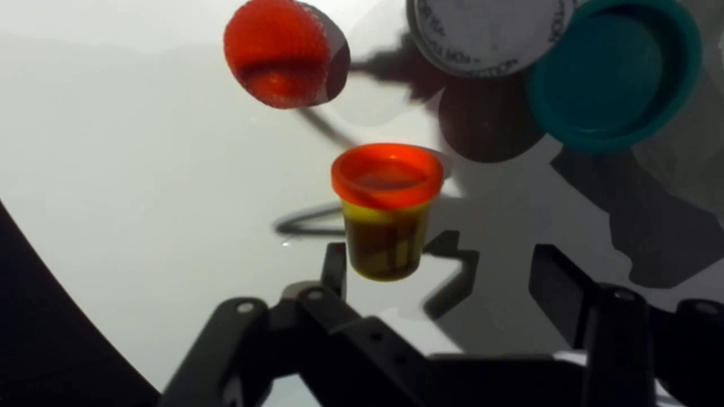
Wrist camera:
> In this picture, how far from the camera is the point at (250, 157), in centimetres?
I'd estimate 23 centimetres.
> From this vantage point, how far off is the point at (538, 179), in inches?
Maybe 8 inches.
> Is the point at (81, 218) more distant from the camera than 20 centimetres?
yes
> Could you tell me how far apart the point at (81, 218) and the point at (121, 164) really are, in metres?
They're about 0.06 metres apart.
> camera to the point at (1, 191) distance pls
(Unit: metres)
The depth is 0.26 metres.
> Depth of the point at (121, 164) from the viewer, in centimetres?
That's 24 centimetres.
